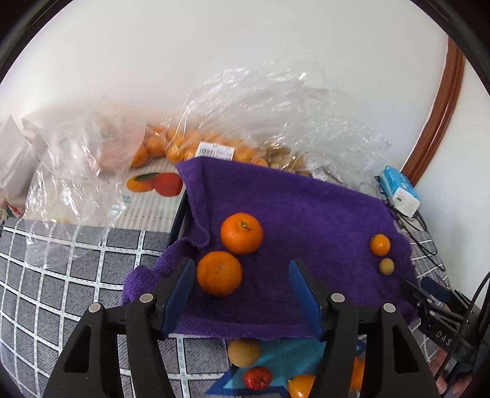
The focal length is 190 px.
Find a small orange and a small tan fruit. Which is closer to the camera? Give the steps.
Small orange: pixel (218, 271), depth ~ 14.7 cm
Small tan fruit: pixel (244, 351), depth ~ 11.3 cm
Depths: 11.3 < 14.7
Answer: small tan fruit
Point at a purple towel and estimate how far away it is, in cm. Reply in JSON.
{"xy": [325, 224], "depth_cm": 25.2}
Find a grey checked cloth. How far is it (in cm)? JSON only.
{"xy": [89, 263], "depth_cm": 13.9}
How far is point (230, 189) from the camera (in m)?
0.246
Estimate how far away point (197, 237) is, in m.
0.179
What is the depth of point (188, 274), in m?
0.100
